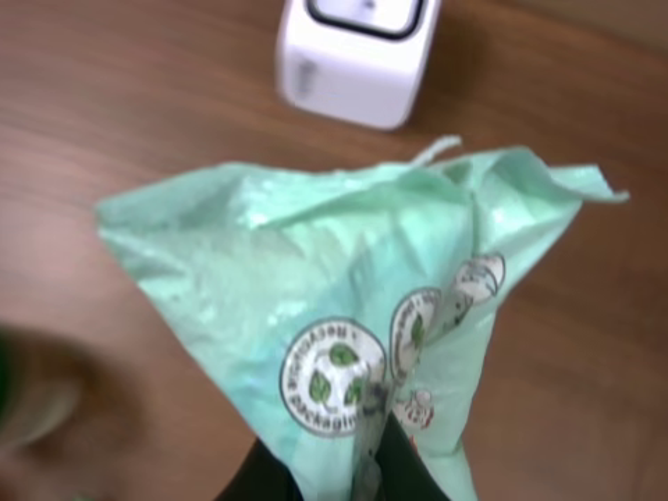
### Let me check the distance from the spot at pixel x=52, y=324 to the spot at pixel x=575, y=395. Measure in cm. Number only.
32.7

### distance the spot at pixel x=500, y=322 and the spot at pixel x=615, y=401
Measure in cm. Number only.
8.5

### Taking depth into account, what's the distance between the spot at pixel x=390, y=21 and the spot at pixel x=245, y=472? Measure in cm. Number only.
27.4

